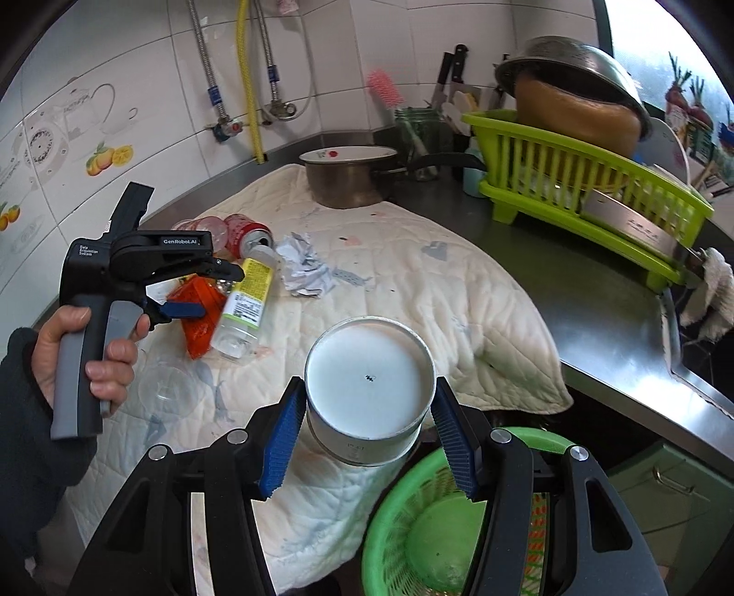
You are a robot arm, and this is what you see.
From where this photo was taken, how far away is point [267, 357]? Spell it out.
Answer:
Twenty-eight centimetres.
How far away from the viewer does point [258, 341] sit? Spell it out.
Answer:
Twenty-nine centimetres.
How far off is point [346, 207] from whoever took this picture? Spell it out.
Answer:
Forty-nine centimetres.
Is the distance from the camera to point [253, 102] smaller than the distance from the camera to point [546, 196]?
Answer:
Nope.
